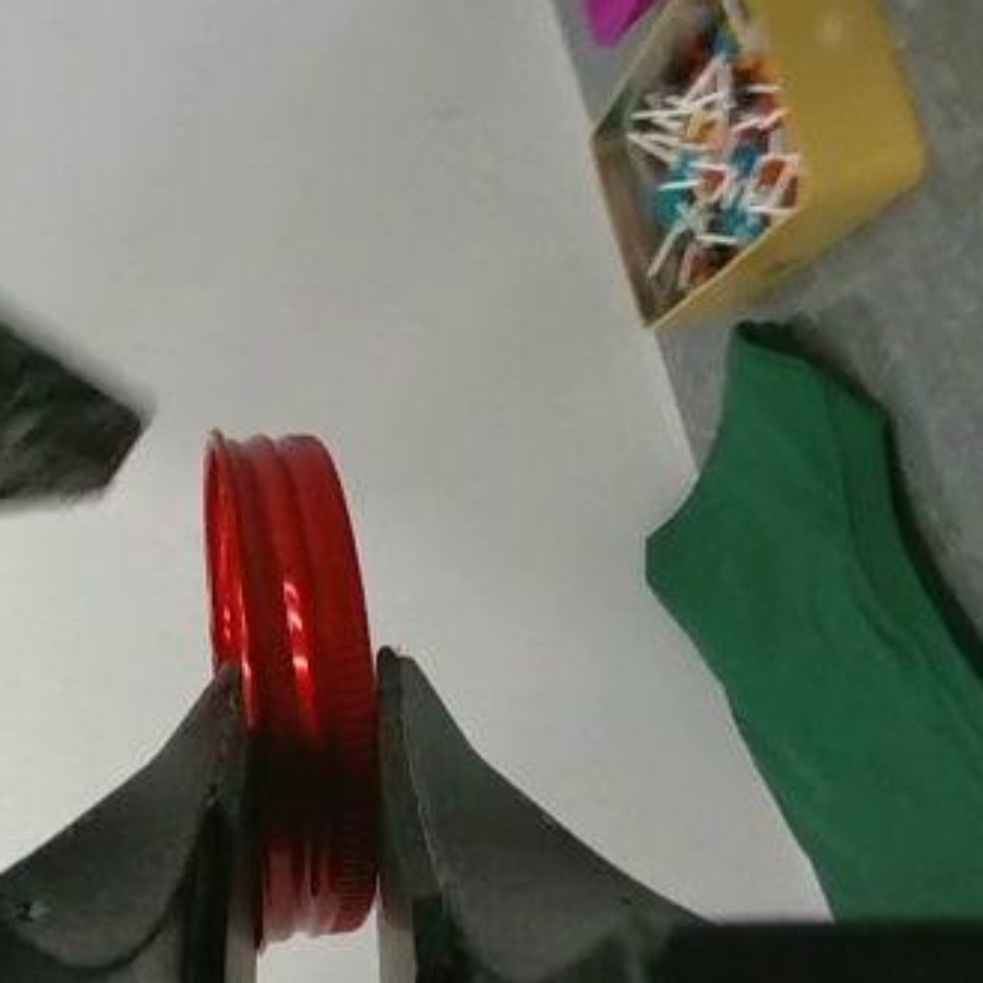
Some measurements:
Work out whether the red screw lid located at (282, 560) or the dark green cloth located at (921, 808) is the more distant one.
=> dark green cloth
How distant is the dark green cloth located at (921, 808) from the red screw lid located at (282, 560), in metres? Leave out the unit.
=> 0.491
